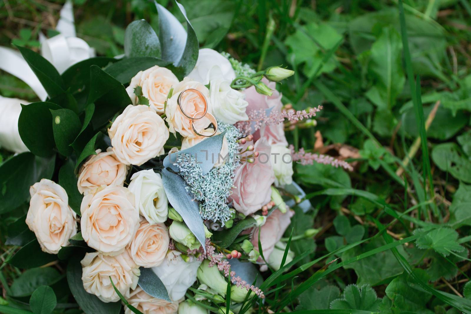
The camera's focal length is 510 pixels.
will need to grip the green leaf at pixel x=386, y=69, how wide is it

0.034 m

Need the green leaf at pixel x=386, y=69's length.

0.081 m

Say the depth of the cream rose at pixel x=50, y=215.

0.352 m

how long is the pair of gold rings actually, not in the image

0.036 m

